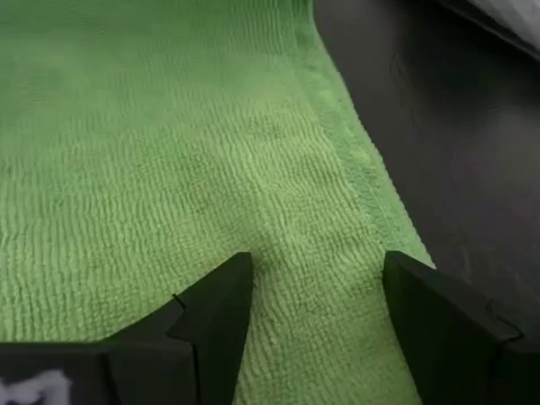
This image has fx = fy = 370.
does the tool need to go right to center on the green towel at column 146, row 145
no
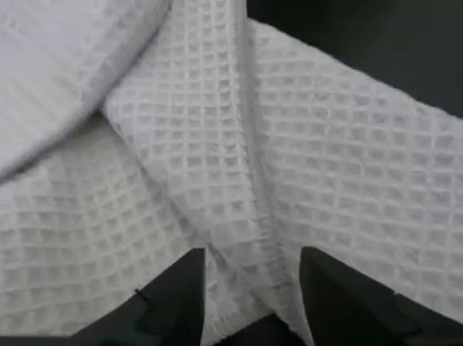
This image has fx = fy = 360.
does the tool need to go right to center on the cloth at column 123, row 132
no
